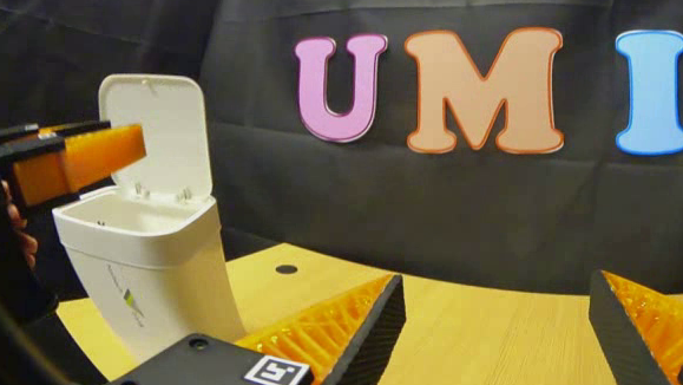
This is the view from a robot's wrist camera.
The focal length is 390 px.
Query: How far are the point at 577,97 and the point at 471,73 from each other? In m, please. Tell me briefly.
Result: approx 0.233 m
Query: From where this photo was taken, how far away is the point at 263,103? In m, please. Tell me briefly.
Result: Maybe 1.045 m.
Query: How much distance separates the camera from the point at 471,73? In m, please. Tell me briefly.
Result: The camera is 0.748 m from the point at 471,73.
